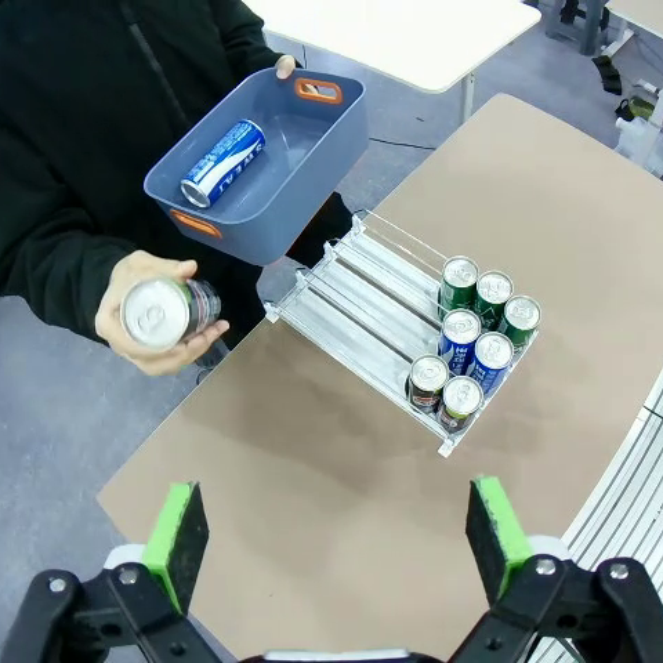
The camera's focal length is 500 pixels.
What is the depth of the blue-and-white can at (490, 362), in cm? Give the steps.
Physical span ≈ 4.8 cm
Edge pixels: (473, 355), (506, 370)
Span in pixels = √((506 − 473)² + (370 − 355)²) = 36 px
Distance = focal length × physical span ÷ span in pixels = 500 × 4.8 ÷ 36 = 66.7 cm
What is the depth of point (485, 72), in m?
2.394
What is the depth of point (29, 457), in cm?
170.2
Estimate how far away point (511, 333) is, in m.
0.654
